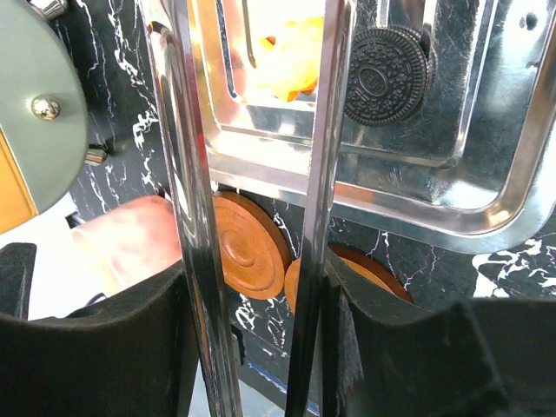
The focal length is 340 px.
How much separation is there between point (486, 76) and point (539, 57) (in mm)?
19

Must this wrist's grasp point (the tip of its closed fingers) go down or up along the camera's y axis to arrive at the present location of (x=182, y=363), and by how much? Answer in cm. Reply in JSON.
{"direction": "down", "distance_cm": 2.7}

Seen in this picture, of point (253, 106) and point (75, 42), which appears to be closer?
point (253, 106)

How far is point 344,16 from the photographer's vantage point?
0.079m

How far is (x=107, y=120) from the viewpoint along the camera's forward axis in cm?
36.6

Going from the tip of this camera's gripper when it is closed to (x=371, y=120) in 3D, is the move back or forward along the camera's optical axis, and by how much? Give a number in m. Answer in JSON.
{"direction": "forward", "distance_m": 0.024}

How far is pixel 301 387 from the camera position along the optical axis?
0.338ft

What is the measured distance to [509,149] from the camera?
15.4 centimetres

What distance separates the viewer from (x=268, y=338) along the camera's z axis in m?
0.374

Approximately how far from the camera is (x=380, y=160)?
195 mm

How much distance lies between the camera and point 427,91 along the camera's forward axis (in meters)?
0.163

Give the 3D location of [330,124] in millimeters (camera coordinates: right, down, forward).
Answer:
(13, -22, 85)

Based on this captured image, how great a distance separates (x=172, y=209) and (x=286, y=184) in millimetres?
167

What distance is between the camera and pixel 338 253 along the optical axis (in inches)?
9.41

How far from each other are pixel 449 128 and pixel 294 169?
0.103 m

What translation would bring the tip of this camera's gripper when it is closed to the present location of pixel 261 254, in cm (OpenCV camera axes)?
(-0.6, 2.0, 14.2)

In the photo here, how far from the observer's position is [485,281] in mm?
191

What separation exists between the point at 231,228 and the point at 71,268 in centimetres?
50.9

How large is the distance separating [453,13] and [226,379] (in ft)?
0.551

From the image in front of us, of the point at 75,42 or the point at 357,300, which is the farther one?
the point at 75,42

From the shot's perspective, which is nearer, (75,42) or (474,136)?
(474,136)

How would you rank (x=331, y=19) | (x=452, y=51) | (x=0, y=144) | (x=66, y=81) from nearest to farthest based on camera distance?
(x=331, y=19)
(x=452, y=51)
(x=0, y=144)
(x=66, y=81)

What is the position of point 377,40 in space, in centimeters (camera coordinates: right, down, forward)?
(4.5, -7.8, 15.4)

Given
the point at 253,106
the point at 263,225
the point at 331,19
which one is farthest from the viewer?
the point at 263,225

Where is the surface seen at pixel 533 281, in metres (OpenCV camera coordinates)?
(0.132, 0.036, 0.175)

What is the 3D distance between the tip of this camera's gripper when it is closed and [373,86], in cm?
9.5

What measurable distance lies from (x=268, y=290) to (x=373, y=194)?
14.7cm
